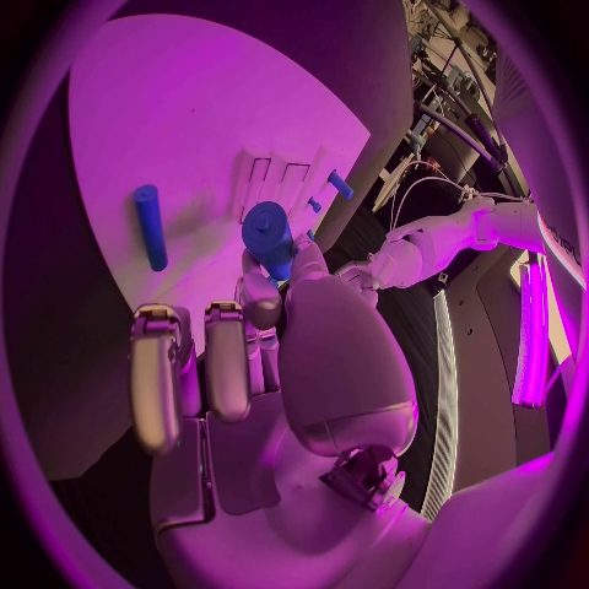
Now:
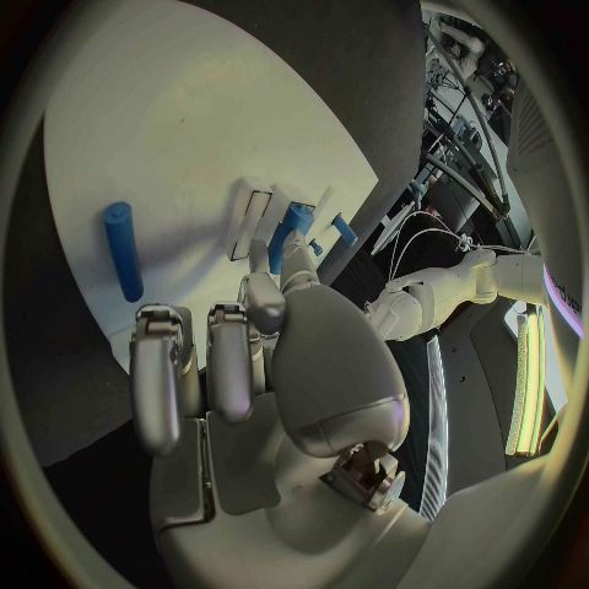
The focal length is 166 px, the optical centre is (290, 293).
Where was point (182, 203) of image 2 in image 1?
[196, 178]
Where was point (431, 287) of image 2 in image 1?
[430, 234]
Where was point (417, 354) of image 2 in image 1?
[424, 306]
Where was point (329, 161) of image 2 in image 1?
[319, 123]
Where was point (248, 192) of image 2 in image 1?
[250, 160]
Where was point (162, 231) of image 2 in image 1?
[181, 204]
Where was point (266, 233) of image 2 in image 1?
[268, 194]
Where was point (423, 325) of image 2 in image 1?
[425, 271]
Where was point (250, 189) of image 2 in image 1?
[252, 157]
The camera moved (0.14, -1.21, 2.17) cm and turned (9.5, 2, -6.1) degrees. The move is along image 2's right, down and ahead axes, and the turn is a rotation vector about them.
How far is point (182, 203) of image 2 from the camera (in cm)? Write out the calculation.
Same point in image 1: (196, 178)
Lens distortion: too large to triangulate
Depth ≈ 8.0 cm
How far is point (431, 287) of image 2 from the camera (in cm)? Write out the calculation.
Same point in image 1: (430, 234)
Lens distortion: too large to triangulate
Depth ≈ 28.5 cm
